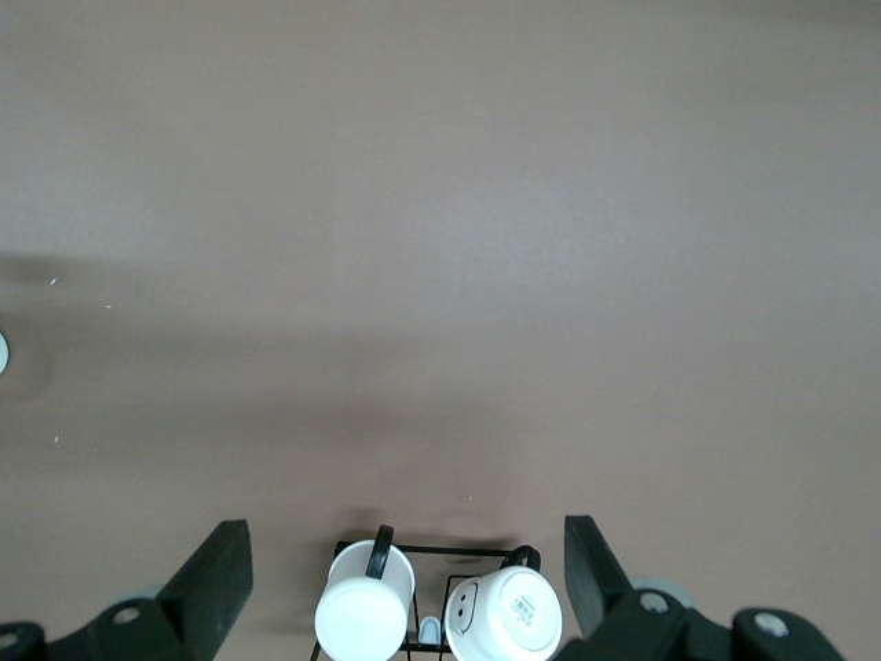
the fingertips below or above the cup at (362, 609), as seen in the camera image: above
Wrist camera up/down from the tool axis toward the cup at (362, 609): down
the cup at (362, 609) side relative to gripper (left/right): left
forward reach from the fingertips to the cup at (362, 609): 31 cm
